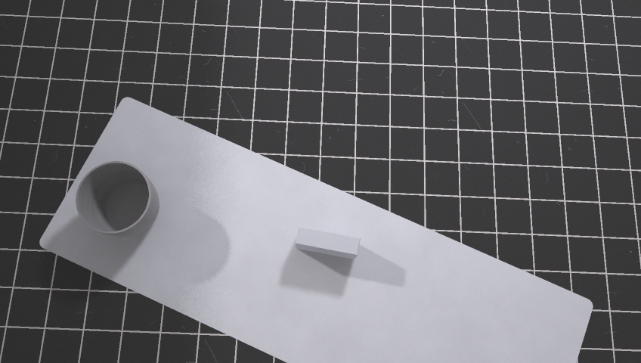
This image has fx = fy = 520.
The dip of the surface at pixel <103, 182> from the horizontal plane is 82 deg.
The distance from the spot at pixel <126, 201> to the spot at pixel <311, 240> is 24.9 centimeters.
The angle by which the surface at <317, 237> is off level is 0 deg.
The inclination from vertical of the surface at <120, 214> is 90 deg.
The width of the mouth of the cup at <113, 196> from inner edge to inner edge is 8.2 centimeters.
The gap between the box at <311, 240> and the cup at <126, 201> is 17.6 centimeters.
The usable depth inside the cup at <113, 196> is 6.8 centimeters.
